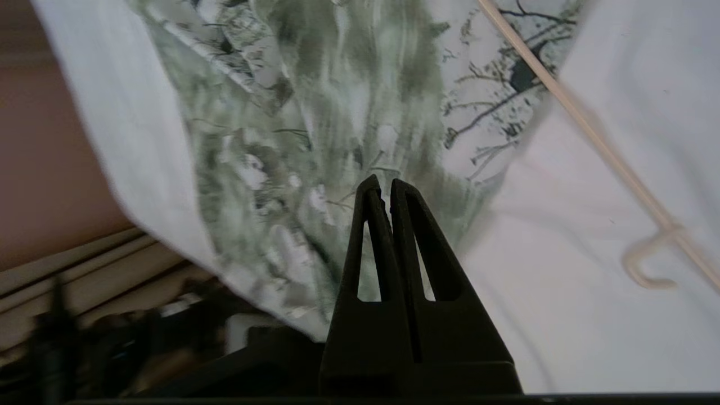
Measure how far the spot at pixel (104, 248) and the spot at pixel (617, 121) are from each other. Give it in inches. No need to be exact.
69 in
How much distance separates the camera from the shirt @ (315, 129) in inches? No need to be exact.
10 in
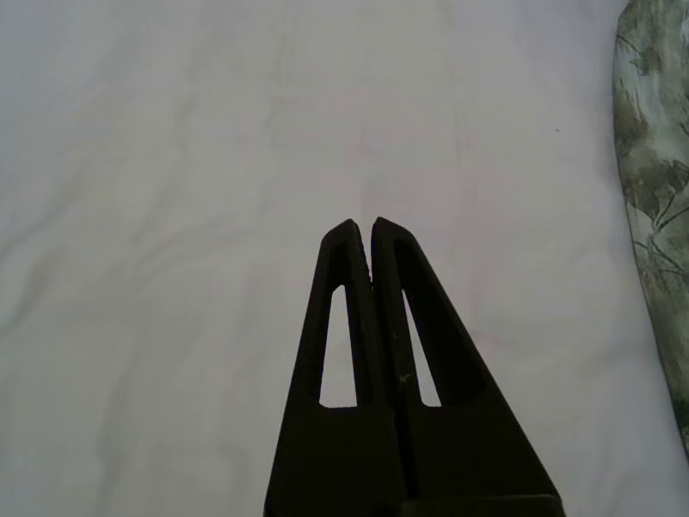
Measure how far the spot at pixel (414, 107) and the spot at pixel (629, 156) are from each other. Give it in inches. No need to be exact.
6 in
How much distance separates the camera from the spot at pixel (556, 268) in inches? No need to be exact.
14 in
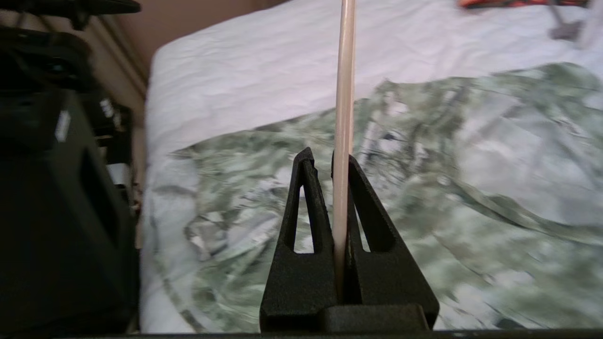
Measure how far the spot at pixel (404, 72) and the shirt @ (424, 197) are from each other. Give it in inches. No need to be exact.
12 in
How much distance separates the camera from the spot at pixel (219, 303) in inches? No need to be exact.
13 in
